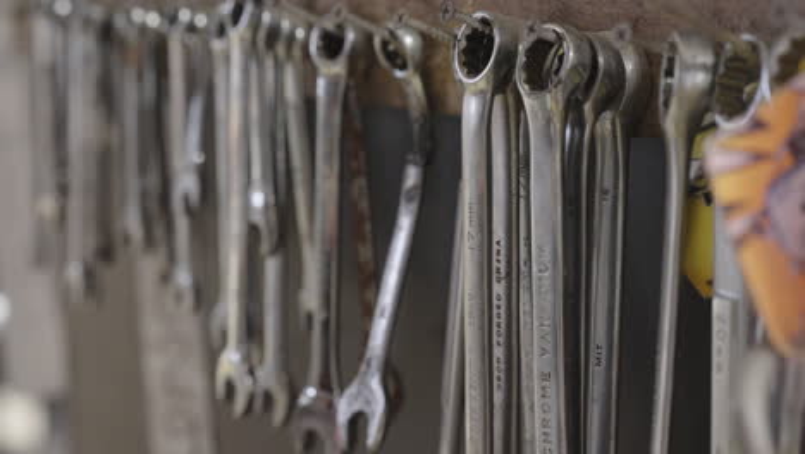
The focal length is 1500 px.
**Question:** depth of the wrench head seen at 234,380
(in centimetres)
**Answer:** 65.4 cm

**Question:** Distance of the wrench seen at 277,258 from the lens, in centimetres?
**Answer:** 63.8 cm

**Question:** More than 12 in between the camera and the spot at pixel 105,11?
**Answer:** Yes

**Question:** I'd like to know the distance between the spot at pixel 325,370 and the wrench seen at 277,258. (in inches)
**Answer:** 2.2 in

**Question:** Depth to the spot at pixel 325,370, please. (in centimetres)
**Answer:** 61.5 cm

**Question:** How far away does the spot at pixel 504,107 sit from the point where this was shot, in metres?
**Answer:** 0.507 m

